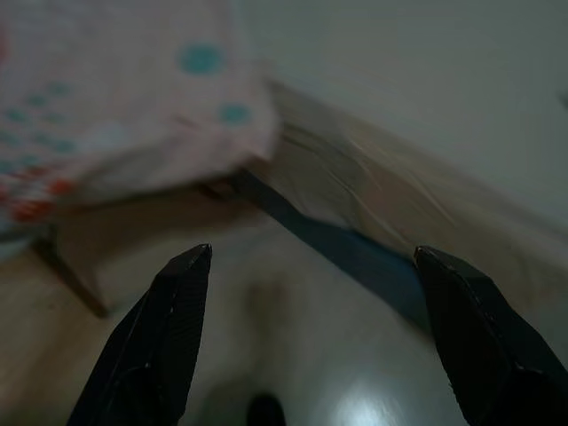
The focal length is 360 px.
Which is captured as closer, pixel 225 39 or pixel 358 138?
pixel 225 39

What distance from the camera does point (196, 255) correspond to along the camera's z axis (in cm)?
9.9

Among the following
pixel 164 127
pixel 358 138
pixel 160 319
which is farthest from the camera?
pixel 358 138

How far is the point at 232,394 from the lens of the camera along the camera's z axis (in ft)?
2.495

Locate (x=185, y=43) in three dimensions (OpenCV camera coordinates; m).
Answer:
(-0.089, -0.149, 0.322)

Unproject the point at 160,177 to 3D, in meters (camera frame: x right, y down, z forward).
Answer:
(-0.114, -0.029, 0.331)

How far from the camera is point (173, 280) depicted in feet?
0.274

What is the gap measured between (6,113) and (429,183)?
16.49 inches

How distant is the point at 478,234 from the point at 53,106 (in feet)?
1.439

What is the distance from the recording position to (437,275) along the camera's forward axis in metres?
0.096

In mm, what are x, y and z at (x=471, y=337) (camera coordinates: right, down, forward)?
(41, 28, 79)

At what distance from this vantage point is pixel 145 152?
0.308 meters

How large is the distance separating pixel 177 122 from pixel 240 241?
57.9cm

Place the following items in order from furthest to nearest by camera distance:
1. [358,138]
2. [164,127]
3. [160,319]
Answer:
[358,138]
[164,127]
[160,319]

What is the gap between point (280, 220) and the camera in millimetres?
861

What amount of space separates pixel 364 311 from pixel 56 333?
0.699m

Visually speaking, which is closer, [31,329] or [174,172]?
[174,172]

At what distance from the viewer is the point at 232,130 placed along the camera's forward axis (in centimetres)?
31.5

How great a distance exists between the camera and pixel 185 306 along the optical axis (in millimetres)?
84

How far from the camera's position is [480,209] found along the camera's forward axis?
1.216 feet

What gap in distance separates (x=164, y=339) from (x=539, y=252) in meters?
0.385

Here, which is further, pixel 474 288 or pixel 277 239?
pixel 277 239

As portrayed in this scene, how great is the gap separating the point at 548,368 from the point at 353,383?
0.748 metres
